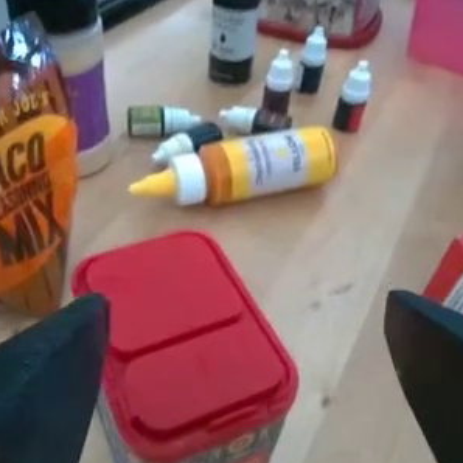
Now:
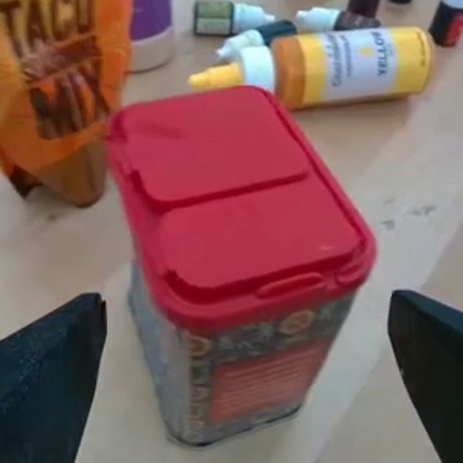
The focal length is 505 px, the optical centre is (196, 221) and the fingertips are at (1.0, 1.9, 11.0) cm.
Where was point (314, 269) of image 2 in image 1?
[251, 403]
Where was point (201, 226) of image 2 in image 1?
[158, 372]
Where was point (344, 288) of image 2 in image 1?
[276, 413]
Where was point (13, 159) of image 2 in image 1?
out of view
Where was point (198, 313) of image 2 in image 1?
[160, 452]
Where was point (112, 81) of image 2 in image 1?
[63, 206]
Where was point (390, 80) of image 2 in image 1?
[304, 174]
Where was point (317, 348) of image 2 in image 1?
[261, 457]
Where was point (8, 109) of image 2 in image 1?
out of view
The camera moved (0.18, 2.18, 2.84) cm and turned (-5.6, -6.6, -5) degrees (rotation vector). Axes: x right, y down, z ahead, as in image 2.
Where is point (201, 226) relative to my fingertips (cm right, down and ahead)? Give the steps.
Same point in image 1: (158, 372)
Lens distortion: small
Corrected for the turn = (158, 372) rotated by (5.6, 6.6, 5) degrees = (206, 318)
Shift in y = 318 - 226 = 92 px
Pixels from centre = 318 - 221 = 97 px
Depth = (focal length · move down - pixels from centre · move ahead) / shift = (505 · 2.18 - 97 · 2.84) / 92 = (1100.9 - 275.48) / 92 = 825.42 / 92 = 9.0 cm
Right of the camera = (x - centre x) · depth / focal length = (201 - 196) · 9.0 / 505 = 0.1 cm
Down from the camera = (y - centre y) · depth / focal length = (226 - 221) · 9.0 / 505 = 0.1 cm
Offset = (right, down, depth) - fingertips = (0.1, 0.1, 9.0) - (1.0, 1.9, 11.0) = (-0.9, -1.8, -2.0) cm
Between the fingers? no
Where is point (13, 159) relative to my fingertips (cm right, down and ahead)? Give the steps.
Same point in image 1: out of view, so can't triangulate
Depth ≈ 18.9 cm
Right of the camera = (x - centre x) · depth / focal length = (13 - 196) · 18.9 / 505 = -6.8 cm
Down from the camera = (y - centre y) · depth / focal length = (159 - 221) · 18.9 / 505 = -2.3 cm
Offset = (right, down, depth) - fingertips = (-6.8, -2.3, 18.9) - (1.0, 1.9, 11.0) = (-7.8, -4.2, 7.9) cm
Between the fingers? no
